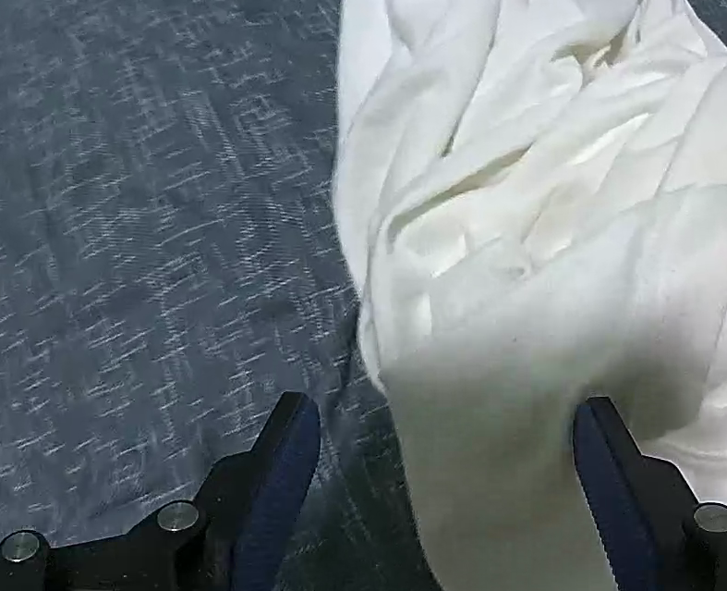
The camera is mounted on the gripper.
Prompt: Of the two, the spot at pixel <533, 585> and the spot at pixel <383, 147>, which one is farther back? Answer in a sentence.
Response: The spot at pixel <383, 147> lies farther out.

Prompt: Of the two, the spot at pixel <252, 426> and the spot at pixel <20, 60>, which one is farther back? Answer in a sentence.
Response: The spot at pixel <20, 60> lies farther out.

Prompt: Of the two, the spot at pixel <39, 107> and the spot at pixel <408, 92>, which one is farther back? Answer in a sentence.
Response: The spot at pixel <39, 107> lies farther out.

